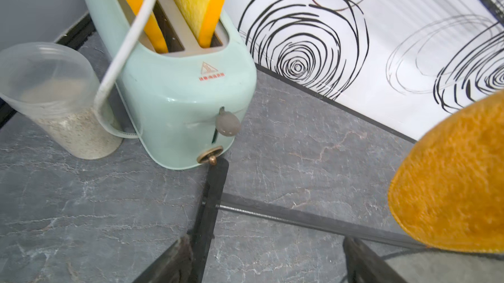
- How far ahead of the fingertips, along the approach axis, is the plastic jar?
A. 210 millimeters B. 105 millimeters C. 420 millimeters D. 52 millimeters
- B.
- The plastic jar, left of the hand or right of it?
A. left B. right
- A.
